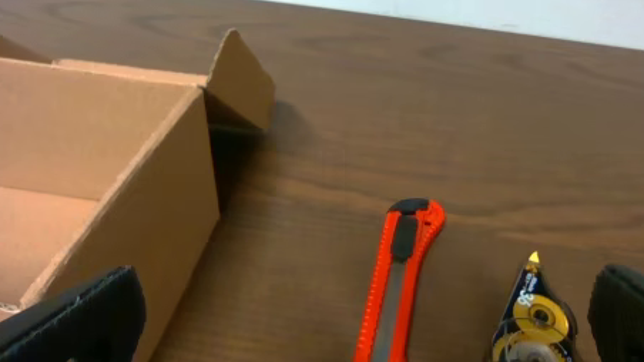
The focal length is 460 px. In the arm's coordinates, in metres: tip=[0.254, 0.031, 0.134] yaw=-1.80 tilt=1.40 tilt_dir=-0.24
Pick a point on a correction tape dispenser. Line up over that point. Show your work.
Correction tape dispenser: at (532, 332)
Going straight down, the gripper lands: below the image
Gap right in the image ≈ 0.094 m
Gap up in the image ≈ 0.080 m
Image right, in the arm's axes = (cos(yaw), sin(yaw)) = (cos(-1.80), sin(-1.80)) = (-0.227, -0.974)
Image up, in the arm's axes = (-sin(yaw), cos(yaw)) = (0.974, -0.227)
Move = gap right · image right + gap up · image up = 0.094 · (-0.227, -0.974) + 0.080 · (0.974, -0.227) = (0.057, -0.110) m
New position = tip + move = (0.254, 0.031) + (0.057, -0.110) = (0.311, -0.079) m
Length of the move = √(0.057² + (-0.110)²) = 0.124 m
Lined up before moving (within 0.02 m)? 0.124 ≥ 0.02, so no
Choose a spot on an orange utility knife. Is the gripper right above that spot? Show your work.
Orange utility knife: at (395, 297)
Going straight down, the gripper lands: below the image
Gap right in the image ≈ 0.025 m
Gap up in the image ≈ 0.104 m
Image right, in the arm's axes = (cos(yaw), sin(yaw)) = (cos(-1.80), sin(-1.80)) = (-0.227, -0.974)
Image up, in the arm's axes = (-sin(yaw), cos(yaw)) = (0.974, -0.227)
Move = gap right · image right + gap up · image up = 0.025 · (-0.227, -0.974) + 0.104 · (0.974, -0.227) = (0.096, -0.048) m
New position = tip + move = (0.254, 0.031) + (0.096, -0.048) = (0.350, -0.017) m
Length of the move = √(0.096² + (-0.048)²) = 0.107 m
Lined up (within 0.02 m)? 0.107 ≥ 0.02, so no
